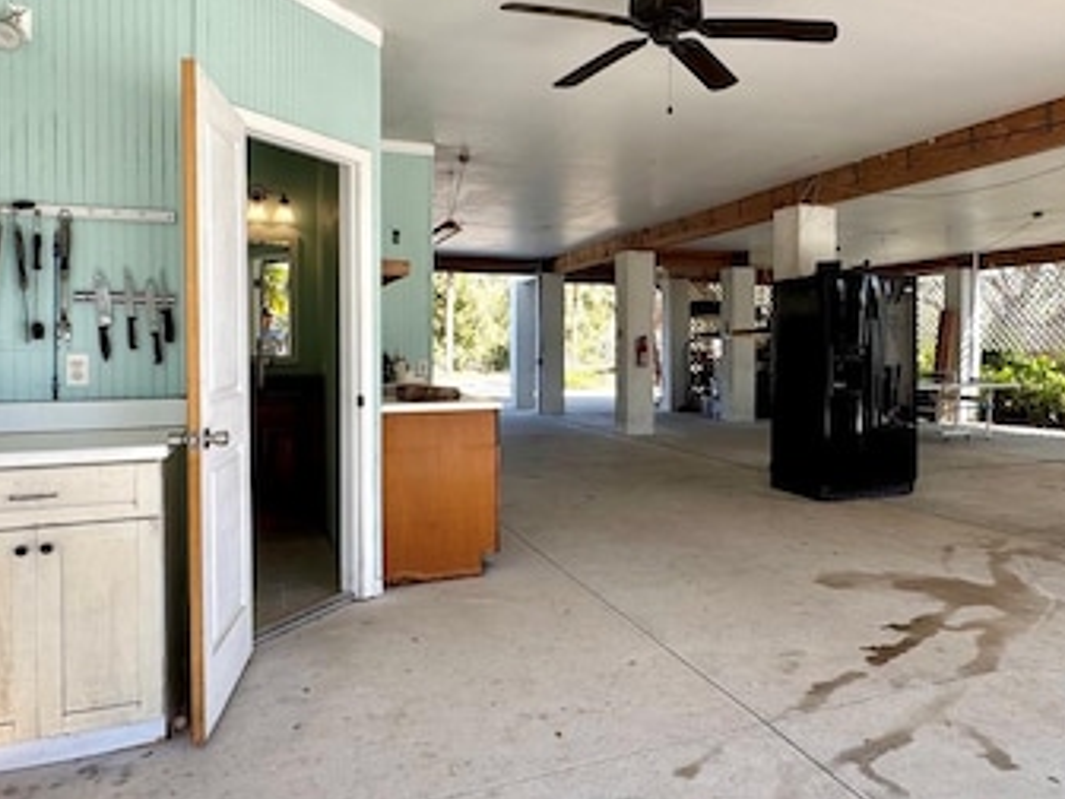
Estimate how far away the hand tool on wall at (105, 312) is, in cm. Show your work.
Edges: (102, 274), (106, 361)
Real size ~ 30.7 cm
Size in pixels = sqrt((106 - 102)**2 + (361 - 274)**2) = 87 px
Focal length ~ 840 px
Distance = focal length * real size / size in pixels = 840 * 30.7 / 87 = 296.4 cm
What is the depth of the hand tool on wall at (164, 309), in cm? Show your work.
Edges: (161, 264), (170, 345)
Real size ~ 29.3 cm
Size in pixels = sqrt((170 - 161)**2 + (345 - 264)**2) = 81 px
Distance = focal length * real size / size in pixels = 840 * 29.3 / 81 = 303.9 cm
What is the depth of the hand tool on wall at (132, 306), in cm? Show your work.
Edges: (128, 267), (133, 351)
Real size ~ 29.7 cm
Size in pixels = sqrt((133 - 128)**2 + (351 - 267)**2) = 84 px
Distance = focal length * real size / size in pixels = 840 * 29.7 / 84 = 297.0 cm
